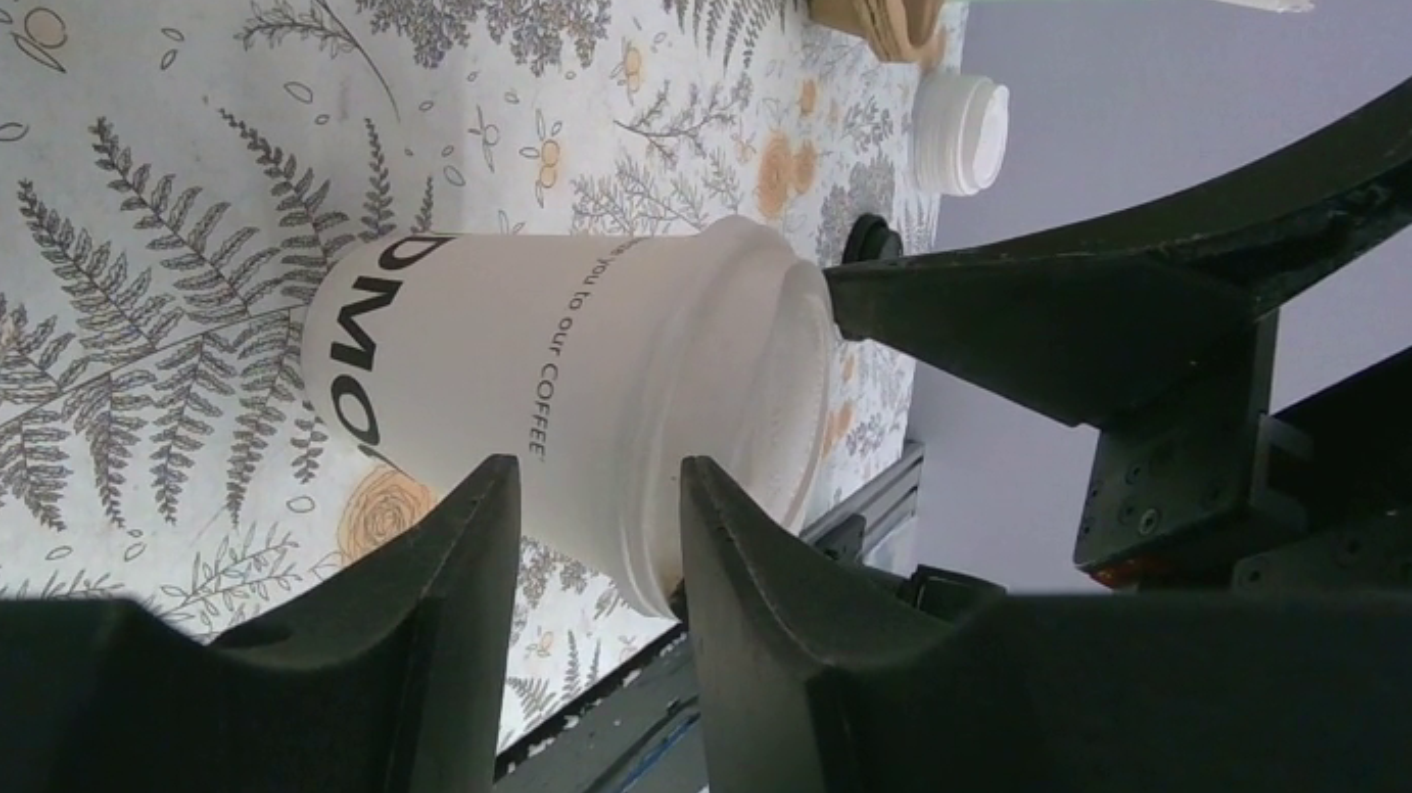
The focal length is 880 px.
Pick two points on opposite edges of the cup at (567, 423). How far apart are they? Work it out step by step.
True span ≈ 12.2 cm
Edge pixels: (342, 437), (825, 409)
Span in pixels = √((825 - 342)² + (437 - 409)²) = 484 px
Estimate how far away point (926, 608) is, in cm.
56.8
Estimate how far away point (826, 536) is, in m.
0.655
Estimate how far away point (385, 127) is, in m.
0.243
